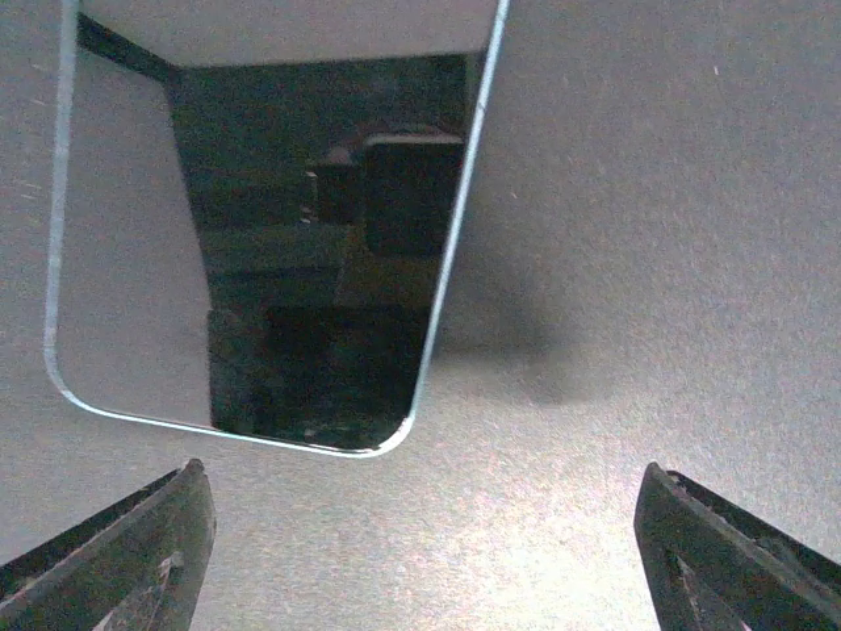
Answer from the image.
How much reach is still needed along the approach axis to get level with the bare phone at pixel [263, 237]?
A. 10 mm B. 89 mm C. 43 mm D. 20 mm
D
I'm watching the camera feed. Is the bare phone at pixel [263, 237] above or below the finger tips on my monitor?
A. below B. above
B
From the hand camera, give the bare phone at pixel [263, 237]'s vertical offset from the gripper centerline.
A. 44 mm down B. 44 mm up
B
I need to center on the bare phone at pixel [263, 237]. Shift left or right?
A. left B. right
A
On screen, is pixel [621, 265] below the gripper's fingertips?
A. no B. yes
A
